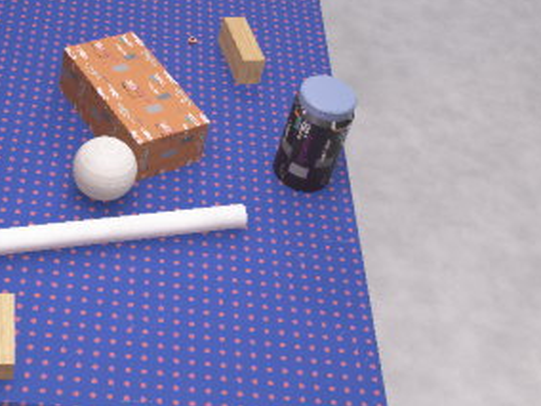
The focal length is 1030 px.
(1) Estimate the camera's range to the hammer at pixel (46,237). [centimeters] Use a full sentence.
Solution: Along the camera's viewing axis, the hammer at pixel (46,237) is 100.3 centimeters out.
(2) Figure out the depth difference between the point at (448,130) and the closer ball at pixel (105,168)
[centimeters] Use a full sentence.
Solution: The point at (448,130) is farther from the camera than the ball at pixel (105,168) by 130.0 centimeters.
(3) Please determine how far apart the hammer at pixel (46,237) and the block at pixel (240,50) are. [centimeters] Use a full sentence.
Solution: Going straight from the hammer at pixel (46,237) to the block at pixel (240,50) covers 38.2 centimeters.
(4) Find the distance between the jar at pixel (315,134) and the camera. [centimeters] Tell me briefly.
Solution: The jar at pixel (315,134) sits 109.8 centimeters from the camera.
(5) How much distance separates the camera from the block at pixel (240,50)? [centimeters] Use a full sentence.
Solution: The z-distance from the camera to the block at pixel (240,50) is 125.6 centimeters.
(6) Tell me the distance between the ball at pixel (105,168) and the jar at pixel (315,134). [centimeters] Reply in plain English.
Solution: Straight-line distance, the ball at pixel (105,168) to the jar at pixel (315,134): 22.6 centimeters.
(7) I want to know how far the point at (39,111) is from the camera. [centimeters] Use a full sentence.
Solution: From the look of it, the point at (39,111) is 115.6 centimeters from the camera.
